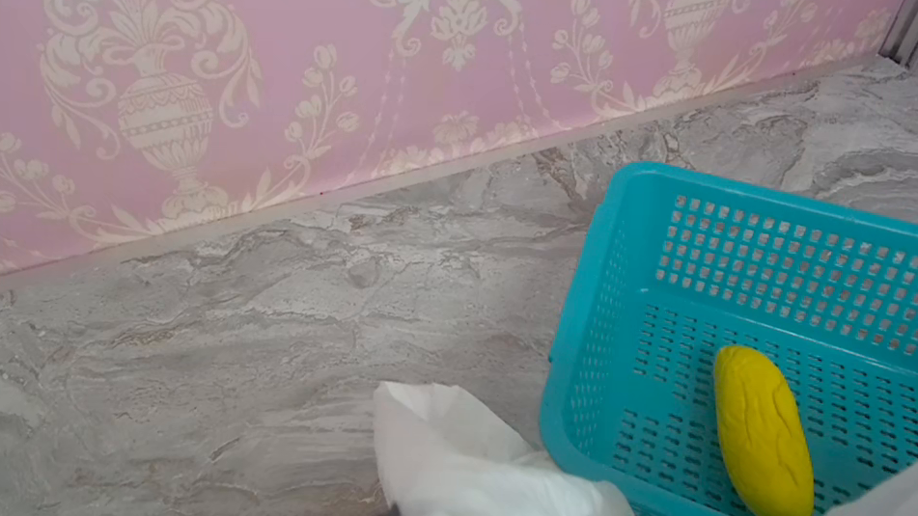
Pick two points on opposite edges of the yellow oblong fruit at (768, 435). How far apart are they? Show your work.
Real size ≈ 5.4 cm
Endpoints: (721, 447), (802, 427)
Apparent size = √((802 - 721)² + (447 - 427)²) = 83 px
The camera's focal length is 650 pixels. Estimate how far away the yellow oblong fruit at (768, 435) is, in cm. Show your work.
Depth = focal length · real size / apparent size = 650 · 5.4 / 83 = 42.3 cm
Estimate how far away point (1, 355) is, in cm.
55.6
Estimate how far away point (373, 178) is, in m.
0.707
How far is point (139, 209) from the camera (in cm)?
65.1
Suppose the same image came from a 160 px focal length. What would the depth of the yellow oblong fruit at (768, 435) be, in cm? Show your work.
Depth = focal length · real size / apparent size = 160 · 5.4 / 83 = 10.4 cm
